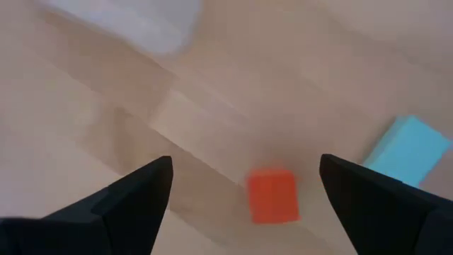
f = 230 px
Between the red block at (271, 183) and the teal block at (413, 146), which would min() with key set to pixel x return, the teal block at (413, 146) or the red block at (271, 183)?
the red block
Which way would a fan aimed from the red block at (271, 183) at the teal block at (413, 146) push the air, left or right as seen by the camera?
right
